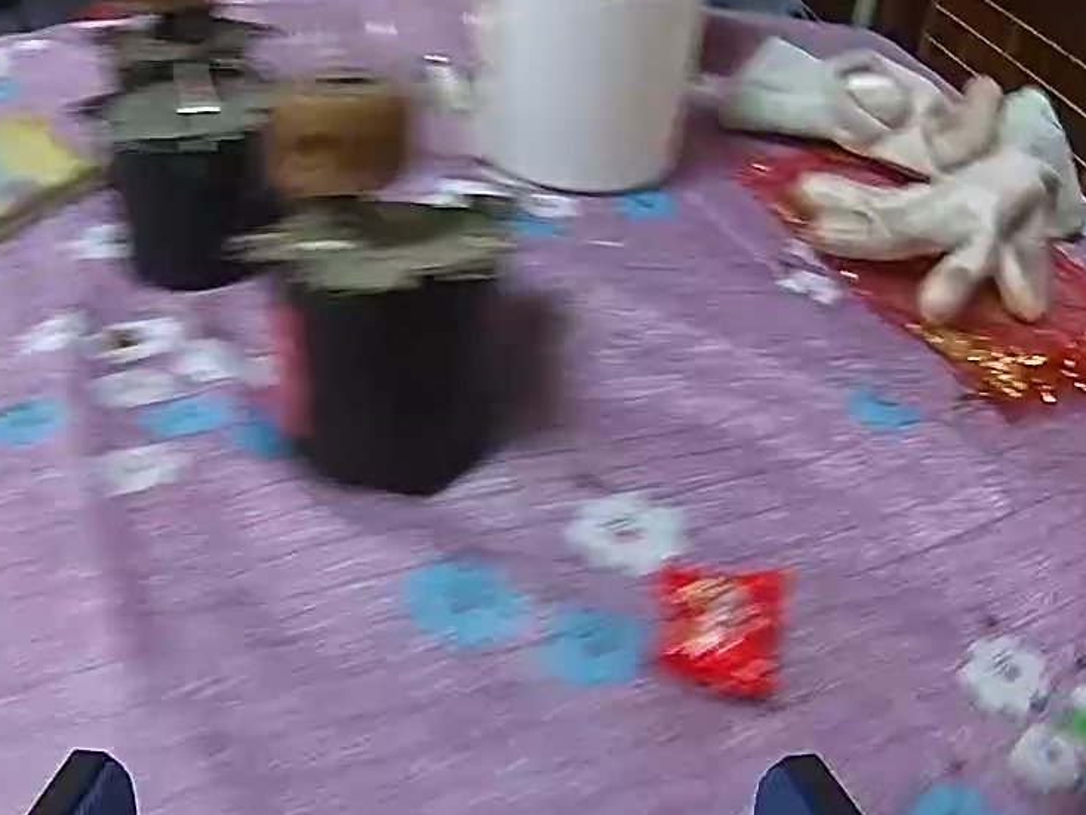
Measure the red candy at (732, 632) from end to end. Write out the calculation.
Actual span ≈ 2.7 cm
Edge pixels: (659, 628), (778, 635)
Apparent span = √((778 - 659)² + (635 - 628)²) = 119 px
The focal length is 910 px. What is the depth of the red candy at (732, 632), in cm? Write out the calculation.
Depth = focal length · actual span / apparent span = 910 · 2.7 / 119 = 20.6 cm
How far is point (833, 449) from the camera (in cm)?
22.9
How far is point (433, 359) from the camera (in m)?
0.201
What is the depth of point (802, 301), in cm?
28.5
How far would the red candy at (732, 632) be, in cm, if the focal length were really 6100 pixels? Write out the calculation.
Depth = focal length · actual span / apparent span = 6100 · 2.7 / 119 = 138.4 cm
